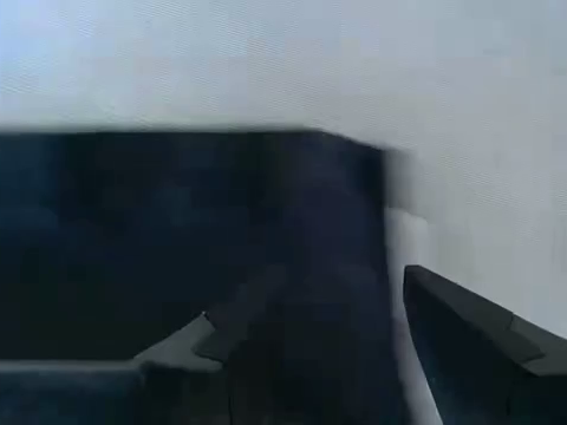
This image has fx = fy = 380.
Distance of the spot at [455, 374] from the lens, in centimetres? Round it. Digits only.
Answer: 7
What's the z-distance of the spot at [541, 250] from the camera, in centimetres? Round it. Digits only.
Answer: 19
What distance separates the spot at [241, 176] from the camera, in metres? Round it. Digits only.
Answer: 0.17
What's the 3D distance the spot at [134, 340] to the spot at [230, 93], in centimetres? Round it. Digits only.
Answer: 11
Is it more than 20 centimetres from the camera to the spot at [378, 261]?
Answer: no
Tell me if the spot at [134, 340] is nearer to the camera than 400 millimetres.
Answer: yes
